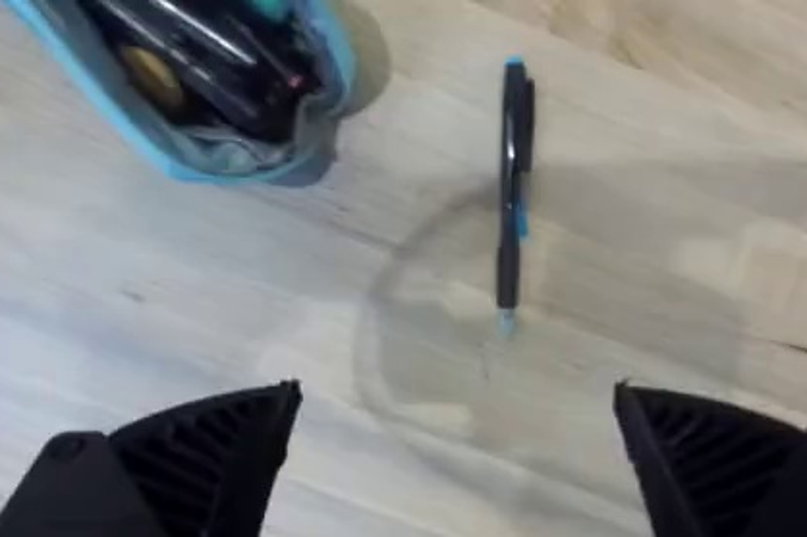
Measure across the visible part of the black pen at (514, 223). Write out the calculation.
Actual size ≈ 13.9 cm
Edges: (511, 325), (519, 61)
Size in the image = √((519 - 511)² + (325 - 61)²) = 264 px
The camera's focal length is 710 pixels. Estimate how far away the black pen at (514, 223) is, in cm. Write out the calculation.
Distance = focal length × actual size / size in the image = 710 × 13.9 / 264 = 37.4 cm
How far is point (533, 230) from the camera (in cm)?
38.5
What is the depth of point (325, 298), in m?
0.395
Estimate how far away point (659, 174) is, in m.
0.378
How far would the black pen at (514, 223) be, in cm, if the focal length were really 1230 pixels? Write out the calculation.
Distance = focal length × actual size / size in the image = 1230 × 13.9 / 264 = 64.8 cm
